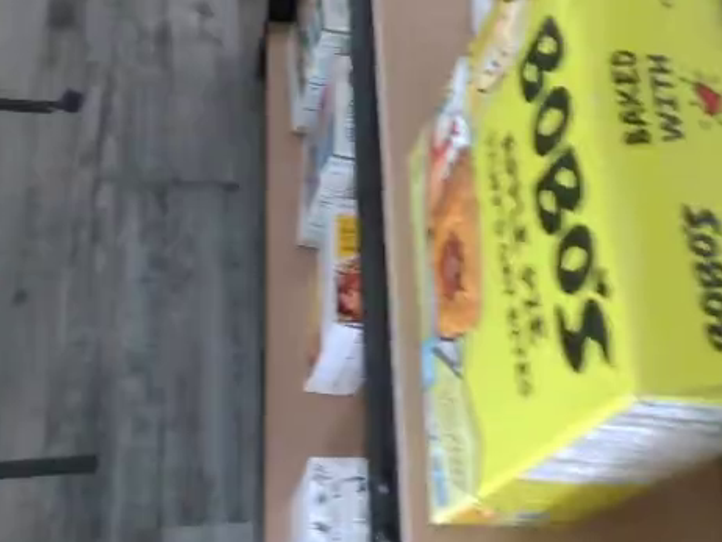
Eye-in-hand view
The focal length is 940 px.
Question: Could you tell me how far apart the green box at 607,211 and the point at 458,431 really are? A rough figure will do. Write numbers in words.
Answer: eleven centimetres

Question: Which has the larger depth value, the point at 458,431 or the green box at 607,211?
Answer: the point at 458,431

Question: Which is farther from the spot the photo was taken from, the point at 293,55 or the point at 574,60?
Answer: the point at 293,55

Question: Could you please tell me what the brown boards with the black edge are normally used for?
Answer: Holding and storing items

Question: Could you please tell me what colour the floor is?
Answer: The floor is grey.

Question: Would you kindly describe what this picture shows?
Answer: A bright yellow Bobo's box sits on a brown shelf board beside a black edge, with several smaller, mostly white boxes on another brown surface beyond it and a grey wood-look floor in the background.

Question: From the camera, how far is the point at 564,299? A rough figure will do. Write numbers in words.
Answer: twenty-four centimetres

